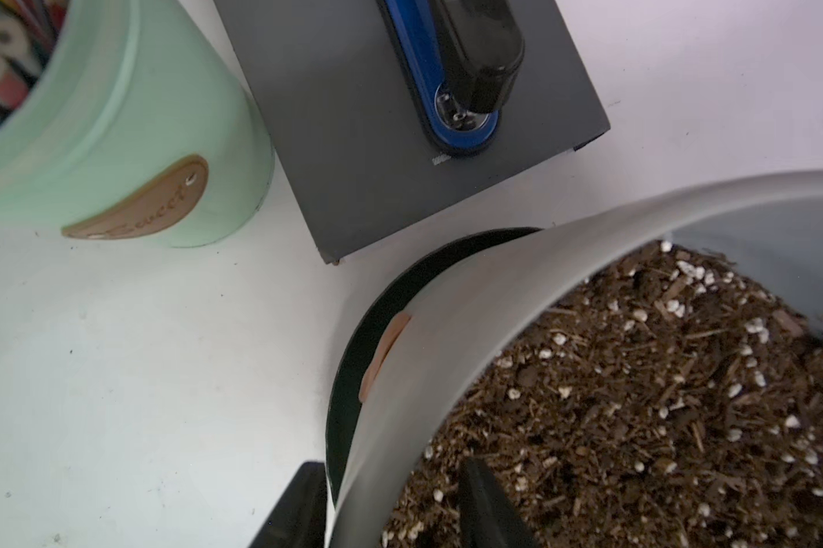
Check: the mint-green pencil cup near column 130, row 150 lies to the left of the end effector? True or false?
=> True
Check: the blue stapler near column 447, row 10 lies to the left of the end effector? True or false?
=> False
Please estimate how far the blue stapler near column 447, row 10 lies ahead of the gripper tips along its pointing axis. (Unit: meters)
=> Around 0.117 m forward.
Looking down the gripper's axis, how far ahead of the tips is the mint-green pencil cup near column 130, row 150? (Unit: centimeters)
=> Close to 6.0 cm.
